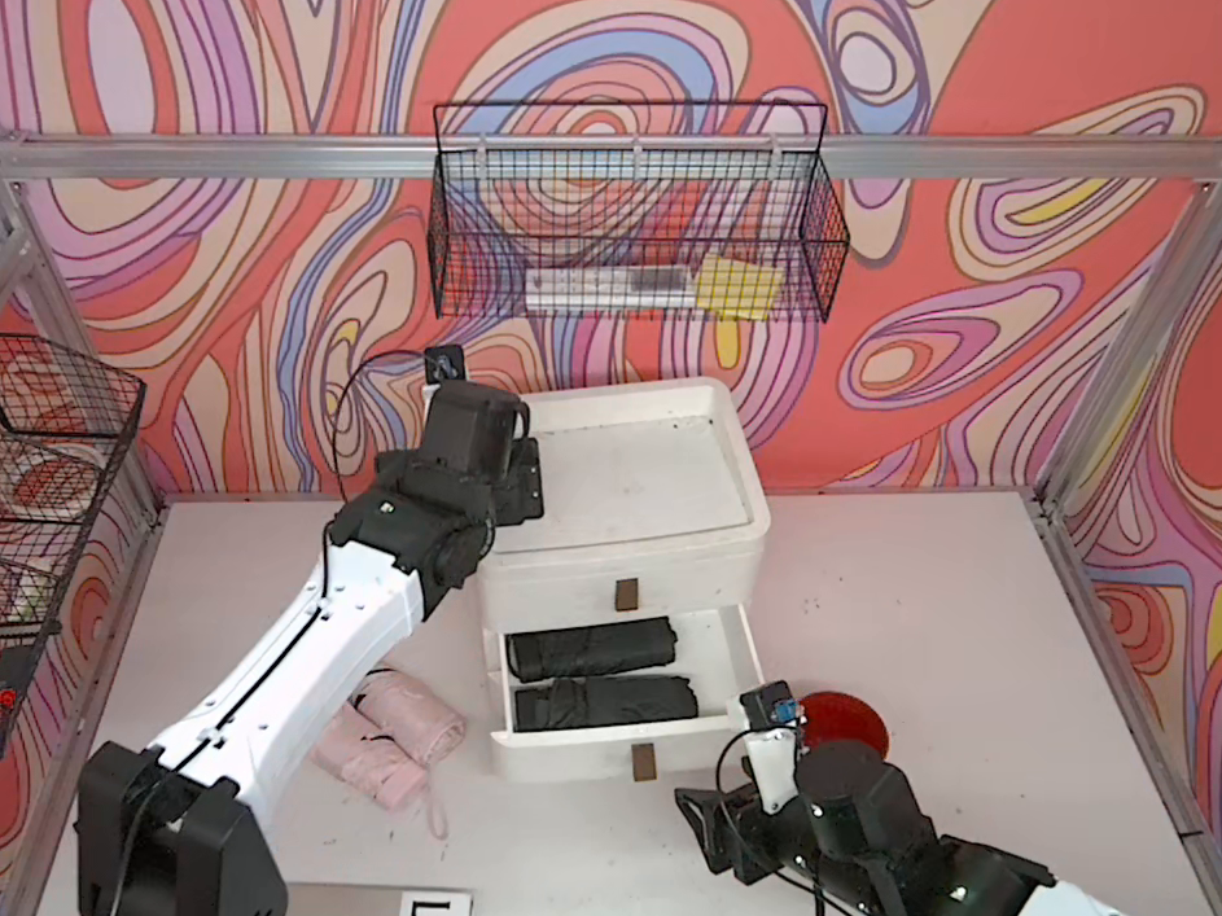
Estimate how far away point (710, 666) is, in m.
0.960
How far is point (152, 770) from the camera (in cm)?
47.7
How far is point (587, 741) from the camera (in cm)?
84.6
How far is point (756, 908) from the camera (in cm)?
90.0
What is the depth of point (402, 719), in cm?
98.1
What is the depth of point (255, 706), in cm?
50.9
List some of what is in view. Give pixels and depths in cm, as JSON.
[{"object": "yellow sponge in basket", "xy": [747, 286], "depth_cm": 92.6}, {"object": "clear box in basket", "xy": [618, 288], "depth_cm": 82.8}]
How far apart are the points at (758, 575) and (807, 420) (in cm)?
36.2
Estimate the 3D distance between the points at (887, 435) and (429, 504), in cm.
77.2
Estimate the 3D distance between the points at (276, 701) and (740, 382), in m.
0.799
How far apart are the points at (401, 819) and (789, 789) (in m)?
0.411
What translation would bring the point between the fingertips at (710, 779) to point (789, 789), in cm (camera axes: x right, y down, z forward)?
4.5, -1.1, -9.3
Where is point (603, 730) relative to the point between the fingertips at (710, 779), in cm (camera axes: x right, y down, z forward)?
-9.0, -3.7, 3.7
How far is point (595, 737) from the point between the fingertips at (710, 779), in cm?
10.7
